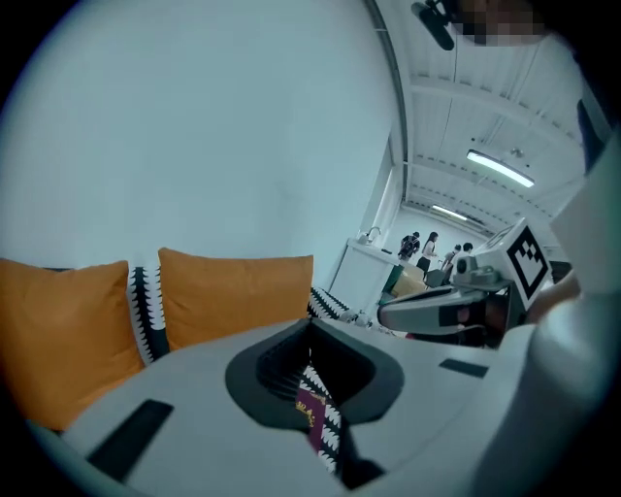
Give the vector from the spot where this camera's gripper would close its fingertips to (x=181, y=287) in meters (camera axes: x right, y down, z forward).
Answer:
(-0.263, 0.029, 0.124)

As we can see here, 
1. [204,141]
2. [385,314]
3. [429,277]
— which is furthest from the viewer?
[429,277]

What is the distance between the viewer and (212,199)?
1.215 ft

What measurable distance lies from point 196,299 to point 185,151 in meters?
0.357

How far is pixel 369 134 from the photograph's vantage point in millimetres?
973

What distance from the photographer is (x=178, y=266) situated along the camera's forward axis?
0.235 metres

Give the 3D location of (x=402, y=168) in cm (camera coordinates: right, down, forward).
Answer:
(211.4, -178.4, 273.6)

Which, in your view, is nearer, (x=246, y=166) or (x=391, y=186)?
(x=246, y=166)

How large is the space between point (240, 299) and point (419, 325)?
360mm

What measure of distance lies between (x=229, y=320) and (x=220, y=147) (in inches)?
18.22

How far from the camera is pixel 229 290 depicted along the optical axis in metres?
0.314

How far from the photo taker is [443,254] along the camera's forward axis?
13.094ft

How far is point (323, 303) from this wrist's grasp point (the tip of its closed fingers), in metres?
0.567

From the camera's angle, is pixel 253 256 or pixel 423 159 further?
pixel 423 159

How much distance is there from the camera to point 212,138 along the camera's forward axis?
295 millimetres

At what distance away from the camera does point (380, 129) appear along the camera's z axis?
112.7cm

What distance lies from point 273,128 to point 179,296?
0.561 m

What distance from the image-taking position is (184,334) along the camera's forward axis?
0.232 metres

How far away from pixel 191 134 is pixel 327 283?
1.408m

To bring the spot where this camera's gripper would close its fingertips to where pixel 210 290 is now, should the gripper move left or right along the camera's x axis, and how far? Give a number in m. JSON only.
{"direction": "left", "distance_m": 0.224}

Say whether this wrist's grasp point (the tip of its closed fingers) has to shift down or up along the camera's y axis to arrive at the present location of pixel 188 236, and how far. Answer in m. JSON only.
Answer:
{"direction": "up", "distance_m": 0.084}

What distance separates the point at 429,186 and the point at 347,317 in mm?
4822

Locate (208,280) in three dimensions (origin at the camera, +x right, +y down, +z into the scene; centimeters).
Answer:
(-22.0, 7.2, 28.0)

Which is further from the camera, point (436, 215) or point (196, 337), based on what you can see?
point (436, 215)

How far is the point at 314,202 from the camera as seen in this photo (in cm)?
76.5

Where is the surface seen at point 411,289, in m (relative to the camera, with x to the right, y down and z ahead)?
(1.976, 0.817, 2.399)

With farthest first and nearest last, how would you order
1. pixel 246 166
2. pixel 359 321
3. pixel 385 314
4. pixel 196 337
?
1. pixel 359 321
2. pixel 246 166
3. pixel 196 337
4. pixel 385 314
